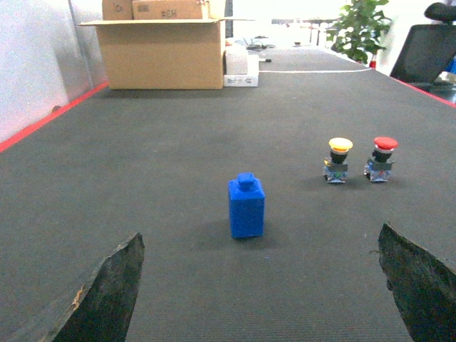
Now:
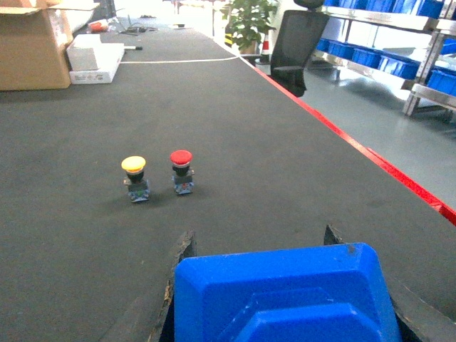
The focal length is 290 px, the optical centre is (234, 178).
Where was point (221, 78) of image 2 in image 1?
[363, 86]
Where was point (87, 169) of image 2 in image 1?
[271, 152]
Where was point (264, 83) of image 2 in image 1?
[412, 91]
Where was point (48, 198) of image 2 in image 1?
[247, 171]
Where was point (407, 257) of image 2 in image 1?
out of view
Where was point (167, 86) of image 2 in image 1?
[311, 91]
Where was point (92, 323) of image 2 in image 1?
[340, 280]
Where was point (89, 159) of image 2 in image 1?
[268, 144]
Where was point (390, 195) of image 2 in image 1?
out of view
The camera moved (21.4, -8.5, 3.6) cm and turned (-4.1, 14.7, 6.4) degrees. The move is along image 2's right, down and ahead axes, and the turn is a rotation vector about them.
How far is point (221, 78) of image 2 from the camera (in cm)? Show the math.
In image 1: (363, 86)
Lens distortion: small
Corrected for the turn = (363, 86) rotated by (4.1, -14.7, -6.4) degrees = (272, 61)
Parallax in x = 272 - 221 = 51 px
Pixels from centre = 272 - 234 = 38 px
Depth = (focal length * move right - pixels from centre * move ahead) / parallax = (290 * 21.4 - 38 * 3.6) / 51 = (6206 - 136.8) / 51 = 6069.2 / 51 = 119.0 cm
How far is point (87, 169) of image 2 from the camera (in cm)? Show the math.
In image 1: (271, 152)
Lens distortion: small
Corrected for the turn = (271, 152) rotated by (4.1, -14.7, -6.4) degrees = (192, 131)
Parallax in x = 192 - 87 = 105 px
Pixels from centre = 192 - 234 = -42 px
Depth = (focal length * move right - pixels from centre * move ahead) / parallax = (290 * 21.4 - (-42) * 3.6) / 105 = (6206 - (-151.2)) / 105 = 6357.2 / 105 = 60.5 cm
